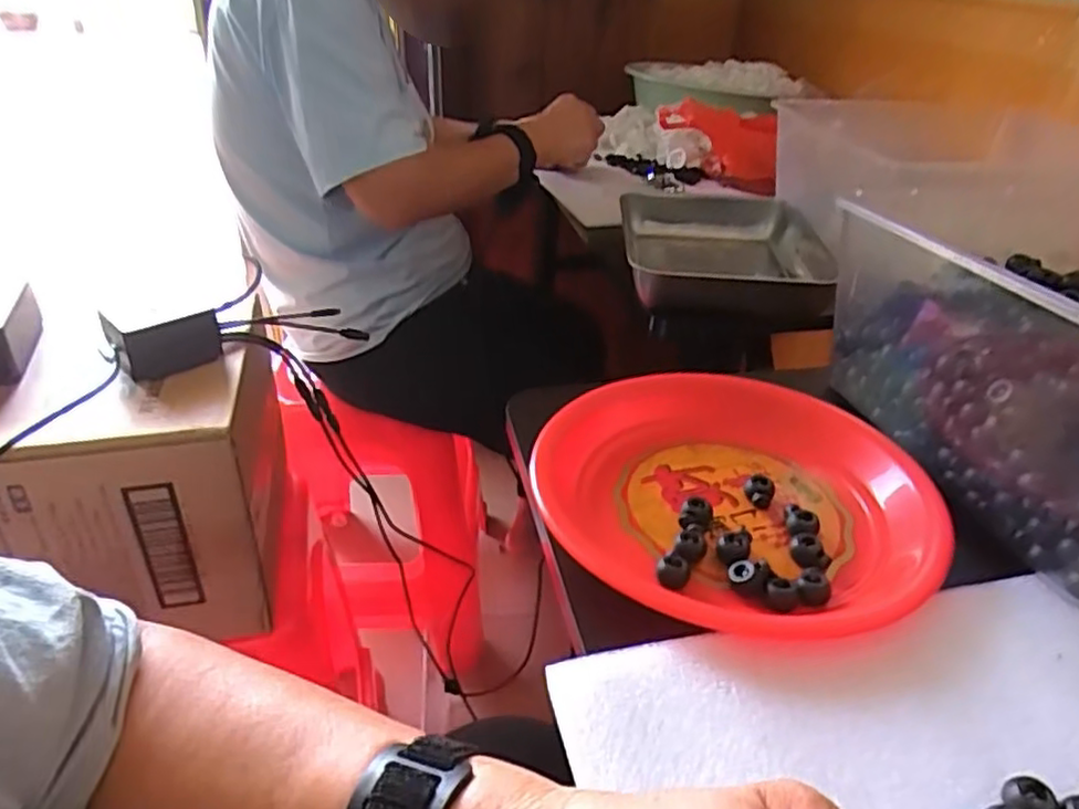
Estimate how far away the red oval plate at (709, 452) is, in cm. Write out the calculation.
Edge pixels: (535, 441), (950, 567)
Actual span ≈ 25.5 cm
Span in the image = sqrt((950 - 535)^2 + (567 - 441)^2) = 434 px
Focal length ≈ 740 px
Depth = focal length * actual span / span in the image = 740 * 25.5 / 434 = 43.5 cm
